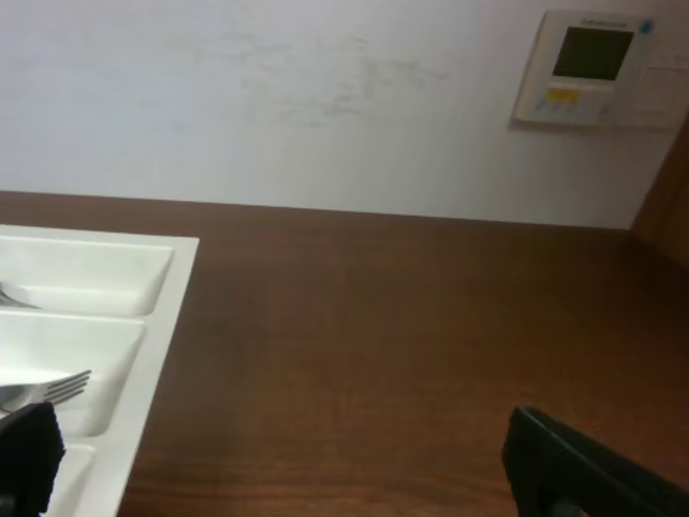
Input: How far in front of the tool tip does the fork at (x=9, y=397) sit along the approach axis, ignoring sideways offset? (Unit: cm)
Output: The along-axis distance from the fingertips to the fork at (x=9, y=397) works out to 16.7cm.
Input: Checking alignment with the fork at (x=9, y=397): does the arm go left or right?
Output: Relative to the gripper, the fork at (x=9, y=397) is on the left.
